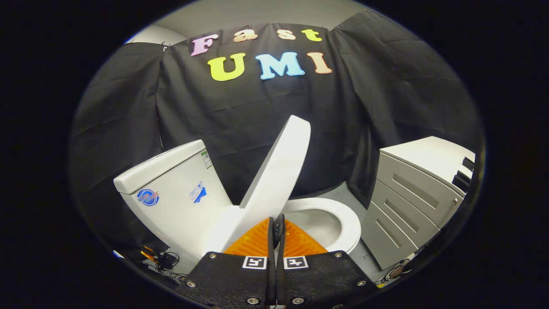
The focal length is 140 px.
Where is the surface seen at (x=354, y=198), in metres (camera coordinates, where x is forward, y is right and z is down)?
(0.907, 0.603, 0.375)

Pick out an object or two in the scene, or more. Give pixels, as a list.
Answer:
- white seat ring (350, 223)
- open bowl (319, 223)
- toilet lid (278, 171)
- grey cabinet (413, 193)

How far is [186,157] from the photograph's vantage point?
1.006ft

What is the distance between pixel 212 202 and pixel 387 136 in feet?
3.458

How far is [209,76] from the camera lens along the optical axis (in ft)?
2.841

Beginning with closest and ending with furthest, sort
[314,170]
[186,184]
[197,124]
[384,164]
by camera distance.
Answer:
[186,184]
[384,164]
[197,124]
[314,170]

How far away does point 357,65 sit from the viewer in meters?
0.773

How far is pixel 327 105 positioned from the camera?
0.958 m

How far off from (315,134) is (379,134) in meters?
0.474

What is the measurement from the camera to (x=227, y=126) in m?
0.922

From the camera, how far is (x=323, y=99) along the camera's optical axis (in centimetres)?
94.9

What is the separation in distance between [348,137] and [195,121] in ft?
3.800

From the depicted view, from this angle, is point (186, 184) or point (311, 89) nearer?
point (186, 184)

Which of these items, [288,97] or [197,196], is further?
[288,97]

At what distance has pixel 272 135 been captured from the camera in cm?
95.1

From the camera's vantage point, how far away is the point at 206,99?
88.1 cm

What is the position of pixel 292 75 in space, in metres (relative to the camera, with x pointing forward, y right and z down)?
(0.908, 0.131, -0.686)

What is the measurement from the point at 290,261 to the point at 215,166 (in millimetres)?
980
